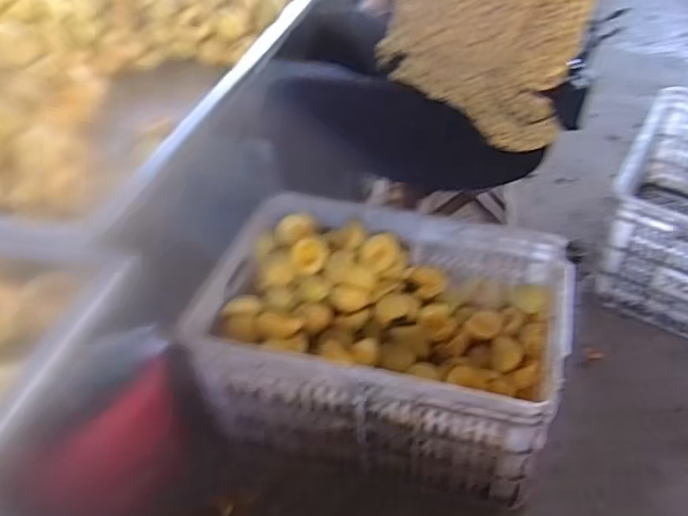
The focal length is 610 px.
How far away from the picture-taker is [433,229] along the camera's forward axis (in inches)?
41.68

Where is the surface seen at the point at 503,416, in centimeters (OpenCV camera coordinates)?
(21.1, 20.9, 77.7)

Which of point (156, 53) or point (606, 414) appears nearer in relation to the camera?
point (156, 53)

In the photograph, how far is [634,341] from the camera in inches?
47.20

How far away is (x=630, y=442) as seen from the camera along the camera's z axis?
1.180 m

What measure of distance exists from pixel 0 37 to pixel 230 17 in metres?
0.375

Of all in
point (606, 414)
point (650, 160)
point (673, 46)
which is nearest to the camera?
point (606, 414)

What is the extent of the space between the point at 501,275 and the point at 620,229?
293mm

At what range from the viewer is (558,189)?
1.595m

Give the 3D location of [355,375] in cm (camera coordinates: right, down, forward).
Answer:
(2.0, 17.3, 90.0)

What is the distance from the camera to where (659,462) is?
1106 mm

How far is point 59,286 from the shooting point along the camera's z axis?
72.1 cm

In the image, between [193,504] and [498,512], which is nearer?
[498,512]

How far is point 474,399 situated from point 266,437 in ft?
1.129

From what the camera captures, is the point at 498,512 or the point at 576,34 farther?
the point at 576,34

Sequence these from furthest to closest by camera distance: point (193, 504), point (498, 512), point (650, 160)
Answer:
point (650, 160) > point (193, 504) > point (498, 512)

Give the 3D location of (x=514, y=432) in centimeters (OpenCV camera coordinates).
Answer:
(23.9, 24.4, 81.9)

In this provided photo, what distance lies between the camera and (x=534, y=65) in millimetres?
1006

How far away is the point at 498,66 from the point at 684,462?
79.7 centimetres

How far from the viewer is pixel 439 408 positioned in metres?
0.829

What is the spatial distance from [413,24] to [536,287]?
48.0 cm

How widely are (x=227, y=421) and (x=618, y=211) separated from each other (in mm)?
803

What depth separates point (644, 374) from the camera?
1167mm
